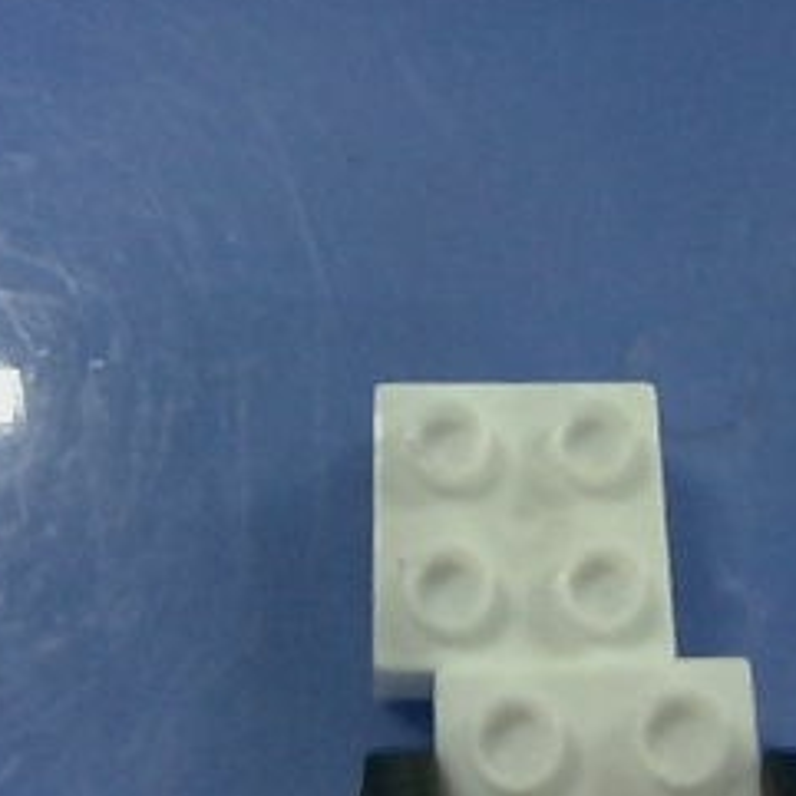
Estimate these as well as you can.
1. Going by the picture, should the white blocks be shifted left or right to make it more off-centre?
Right.
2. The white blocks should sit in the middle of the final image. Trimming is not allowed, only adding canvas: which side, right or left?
Right.
